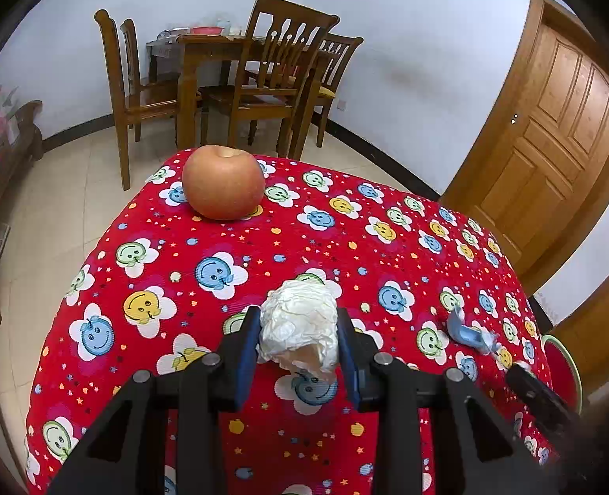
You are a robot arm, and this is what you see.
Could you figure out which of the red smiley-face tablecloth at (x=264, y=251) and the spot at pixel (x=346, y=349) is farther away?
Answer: The red smiley-face tablecloth at (x=264, y=251)
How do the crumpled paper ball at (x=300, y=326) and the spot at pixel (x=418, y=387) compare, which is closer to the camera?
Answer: The spot at pixel (x=418, y=387)
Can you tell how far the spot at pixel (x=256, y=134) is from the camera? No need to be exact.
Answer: 164 cm
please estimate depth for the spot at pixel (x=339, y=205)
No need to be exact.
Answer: 27 cm
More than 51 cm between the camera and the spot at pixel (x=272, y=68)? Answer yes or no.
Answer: Yes
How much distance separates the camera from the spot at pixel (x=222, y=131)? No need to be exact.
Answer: 151 cm
